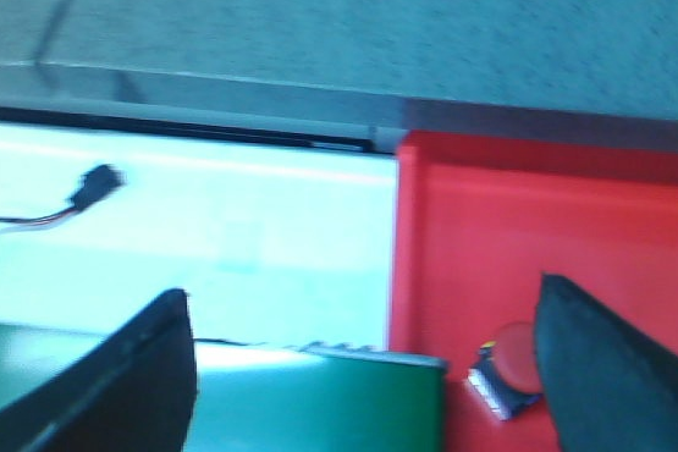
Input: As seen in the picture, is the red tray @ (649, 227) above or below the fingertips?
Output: The red tray @ (649, 227) appears above the fingertips in the picture.
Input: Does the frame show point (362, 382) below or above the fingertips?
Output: Point (362, 382) appears below the fingertips in the frame.
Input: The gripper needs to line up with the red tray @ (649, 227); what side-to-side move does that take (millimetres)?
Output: I'd say 207 mm right.
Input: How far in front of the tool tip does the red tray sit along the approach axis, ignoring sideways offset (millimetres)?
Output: The red tray: 302 mm.
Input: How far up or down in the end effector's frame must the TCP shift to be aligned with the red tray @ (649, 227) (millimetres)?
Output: The gripper should go 128 mm down.
